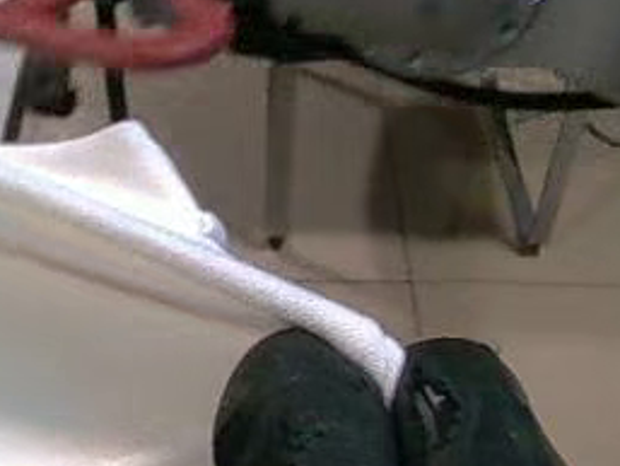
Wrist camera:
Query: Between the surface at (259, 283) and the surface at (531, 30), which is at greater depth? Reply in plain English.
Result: In terms of distance to the camera, between the surface at (259, 283) and the surface at (531, 30) the larger belongs to the surface at (531, 30).
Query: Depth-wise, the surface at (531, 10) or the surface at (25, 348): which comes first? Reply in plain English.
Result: Between the surface at (531, 10) and the surface at (25, 348), the one that comes first in depth is the surface at (25, 348).
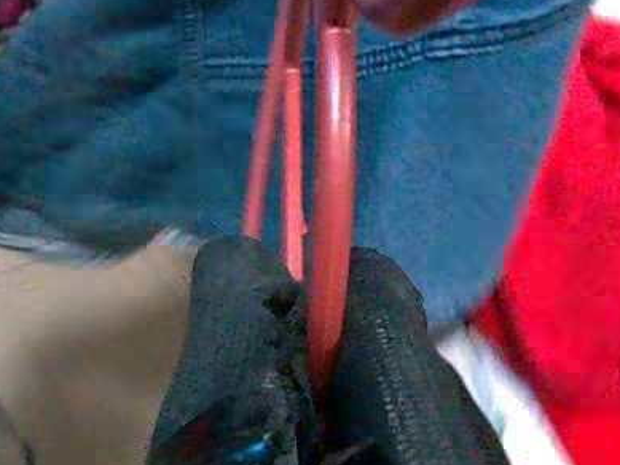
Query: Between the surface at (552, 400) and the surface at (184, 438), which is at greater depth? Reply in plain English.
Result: In terms of distance to the camera, between the surface at (552, 400) and the surface at (184, 438) the larger belongs to the surface at (552, 400).
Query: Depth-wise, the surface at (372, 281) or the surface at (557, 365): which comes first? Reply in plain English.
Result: Between the surface at (372, 281) and the surface at (557, 365), the one that comes first in depth is the surface at (372, 281).
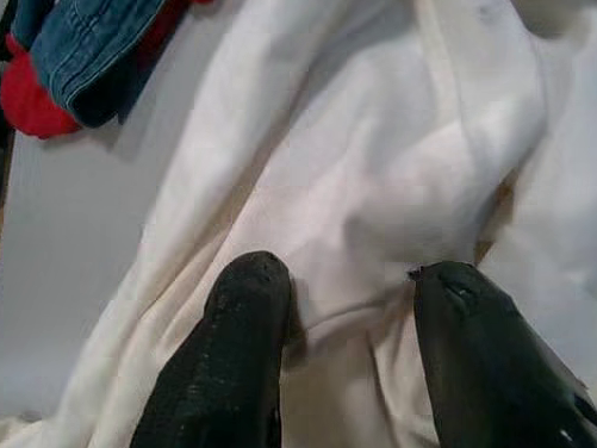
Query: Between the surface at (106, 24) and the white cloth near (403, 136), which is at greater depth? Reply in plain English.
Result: In terms of distance to the camera, between the surface at (106, 24) and the white cloth near (403, 136) the larger belongs to the surface at (106, 24).
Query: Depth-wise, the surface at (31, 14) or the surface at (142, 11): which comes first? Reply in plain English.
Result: Between the surface at (31, 14) and the surface at (142, 11), the one that comes first in depth is the surface at (142, 11).
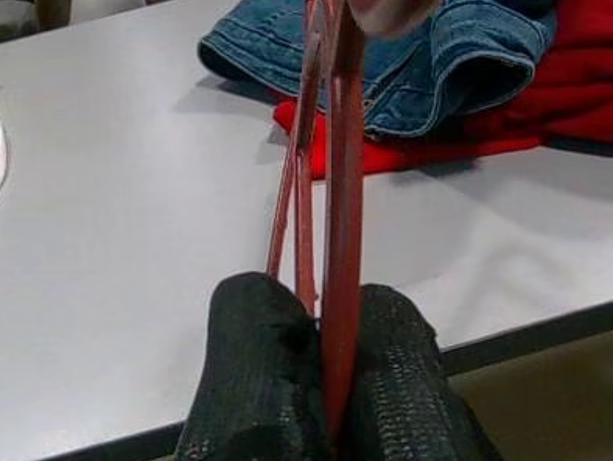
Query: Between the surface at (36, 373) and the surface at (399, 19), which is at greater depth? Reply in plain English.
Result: In terms of distance to the camera, between the surface at (36, 373) and the surface at (399, 19) the larger belongs to the surface at (36, 373).
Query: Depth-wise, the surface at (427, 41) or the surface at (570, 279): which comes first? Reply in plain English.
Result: Between the surface at (427, 41) and the surface at (570, 279), the one that comes first in depth is the surface at (570, 279).
